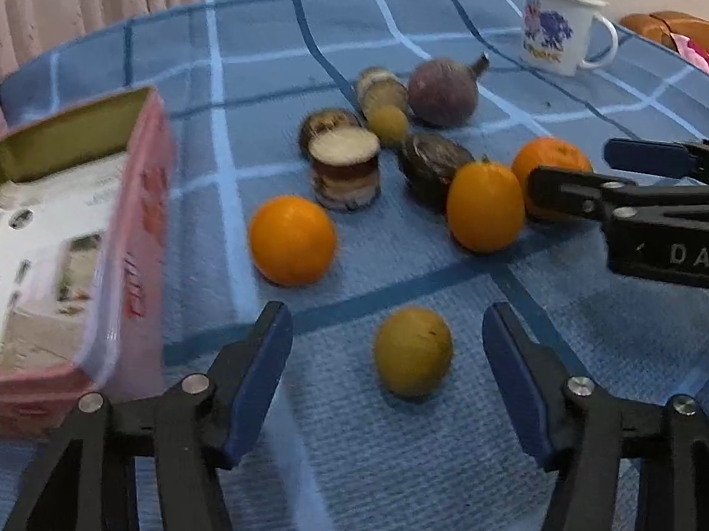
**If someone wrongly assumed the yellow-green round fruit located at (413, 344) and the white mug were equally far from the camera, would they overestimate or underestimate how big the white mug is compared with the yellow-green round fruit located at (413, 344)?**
underestimate

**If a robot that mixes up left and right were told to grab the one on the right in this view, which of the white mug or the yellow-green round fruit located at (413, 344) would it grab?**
the yellow-green round fruit

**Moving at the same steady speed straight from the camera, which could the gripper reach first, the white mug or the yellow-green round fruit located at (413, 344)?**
the yellow-green round fruit

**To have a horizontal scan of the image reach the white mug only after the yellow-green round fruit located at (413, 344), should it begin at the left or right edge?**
left

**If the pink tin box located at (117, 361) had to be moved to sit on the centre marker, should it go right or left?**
right

